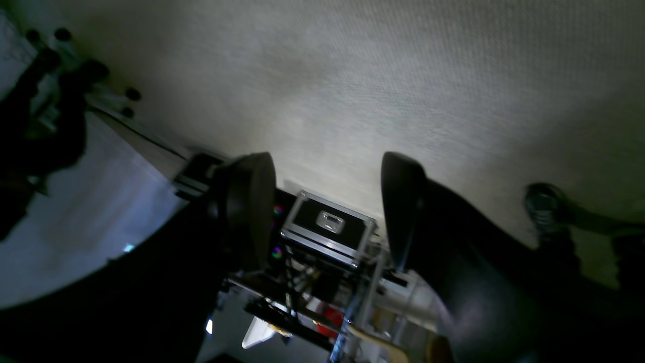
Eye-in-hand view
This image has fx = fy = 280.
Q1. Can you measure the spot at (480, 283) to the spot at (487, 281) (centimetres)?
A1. They're about 0.2 cm apart.

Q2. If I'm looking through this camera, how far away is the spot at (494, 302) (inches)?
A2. About 2.2 in from the camera.

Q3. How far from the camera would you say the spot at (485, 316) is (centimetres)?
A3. Around 5.9 cm.

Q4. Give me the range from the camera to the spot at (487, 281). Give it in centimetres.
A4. Depth: 5.8 cm.

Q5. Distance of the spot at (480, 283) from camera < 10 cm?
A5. Yes.

